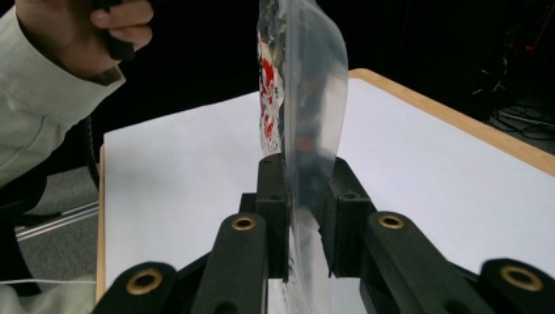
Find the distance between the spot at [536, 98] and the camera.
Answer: 64.8 in.
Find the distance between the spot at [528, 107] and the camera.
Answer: 66.0 in.
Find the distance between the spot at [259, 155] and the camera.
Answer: 16.4 in.
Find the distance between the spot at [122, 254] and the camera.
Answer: 11.7 in.
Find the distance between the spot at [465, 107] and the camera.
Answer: 59.5 in.
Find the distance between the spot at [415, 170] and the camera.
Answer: 14.6 in.
